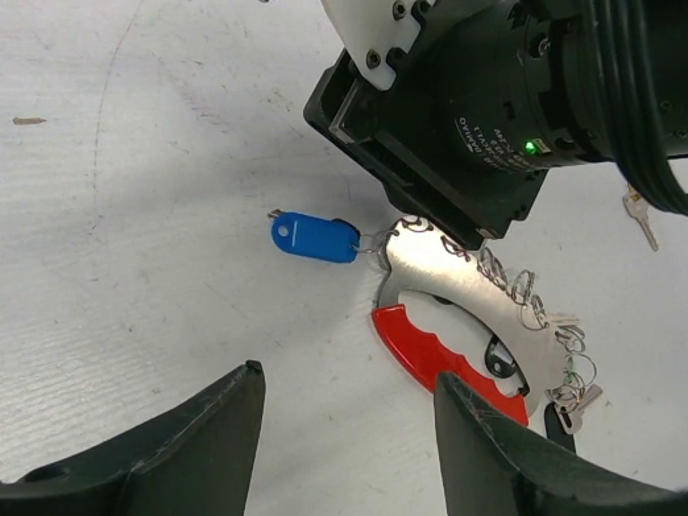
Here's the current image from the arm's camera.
Jaw opening for the blue tag in cm?
2.2

How far away does the keys sit from the point where this was shot in cm?
34.4

The blue tag length in cm?
4.9

Which has the larger distance to the camera, the blue tag or the loose key?
loose key

